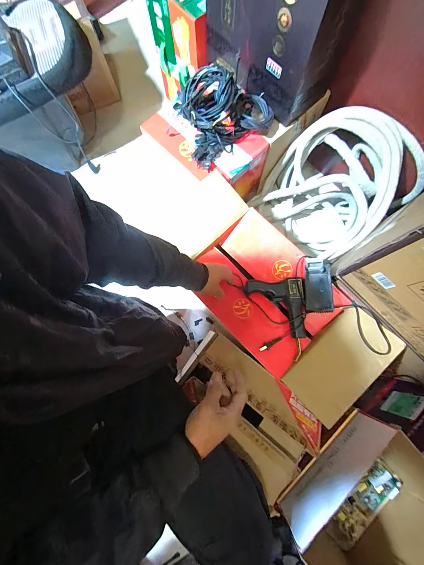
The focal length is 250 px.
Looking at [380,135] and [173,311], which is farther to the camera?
[173,311]

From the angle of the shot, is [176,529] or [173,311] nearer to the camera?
[176,529]

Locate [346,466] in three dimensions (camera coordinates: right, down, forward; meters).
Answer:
(0.265, 0.364, 0.504)

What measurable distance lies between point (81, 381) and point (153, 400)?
0.260 metres

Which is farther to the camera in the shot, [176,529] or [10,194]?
[176,529]

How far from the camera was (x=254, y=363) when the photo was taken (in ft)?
2.071

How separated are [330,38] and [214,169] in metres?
0.373

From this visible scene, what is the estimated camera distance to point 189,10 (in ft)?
2.364

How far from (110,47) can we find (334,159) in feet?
3.779

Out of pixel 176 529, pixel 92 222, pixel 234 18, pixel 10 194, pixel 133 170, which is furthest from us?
pixel 133 170

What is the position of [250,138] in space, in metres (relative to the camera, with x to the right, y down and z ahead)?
(0.116, -0.431, 0.763)

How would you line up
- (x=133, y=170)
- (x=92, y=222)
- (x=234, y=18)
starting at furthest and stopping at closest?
(x=133, y=170), (x=234, y=18), (x=92, y=222)

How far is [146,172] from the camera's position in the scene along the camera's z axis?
1092 millimetres

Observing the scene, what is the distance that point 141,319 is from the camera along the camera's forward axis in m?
0.482

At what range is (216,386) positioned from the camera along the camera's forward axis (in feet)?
1.430

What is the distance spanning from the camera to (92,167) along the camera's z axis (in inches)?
40.64

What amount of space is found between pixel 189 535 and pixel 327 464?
0.313 m

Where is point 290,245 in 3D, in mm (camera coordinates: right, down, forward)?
(223, -104, 721)

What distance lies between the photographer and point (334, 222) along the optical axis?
0.962 m

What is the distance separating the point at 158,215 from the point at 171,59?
21.55 inches

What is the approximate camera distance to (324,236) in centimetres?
95.1

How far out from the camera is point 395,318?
58.2 centimetres

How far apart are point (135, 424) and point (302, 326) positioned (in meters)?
0.438
